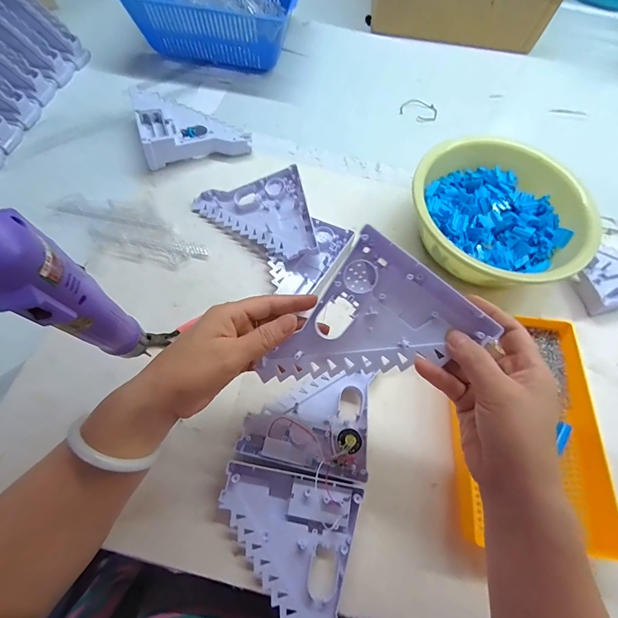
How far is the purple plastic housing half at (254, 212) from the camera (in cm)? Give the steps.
Edge pixels: (192, 211), (300, 178)
Actual span ~ 15.4 cm
Apparent span = sqrt((300 - 192)**2 + (211 - 178)**2) = 113 px
Focal length ~ 350 px
Distance = focal length * actual span / apparent span = 350 * 15.4 / 113 = 47.7 cm
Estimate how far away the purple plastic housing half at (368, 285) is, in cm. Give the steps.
Edge pixels: (378, 231), (262, 380)
Actual span ~ 15.9 cm
Apparent span = sqrt((378 - 262)**2 + (380 - 231)**2) = 189 px
Distance = focal length * actual span / apparent span = 350 * 15.9 / 189 = 29.4 cm
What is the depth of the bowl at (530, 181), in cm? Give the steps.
Edge pixels: (415, 212), (598, 212)
Actual span ~ 25.5 cm
Apparent span = 598 - 415 = 183 px
Distance = focal length * actual span / apparent span = 350 * 25.5 / 183 = 48.8 cm
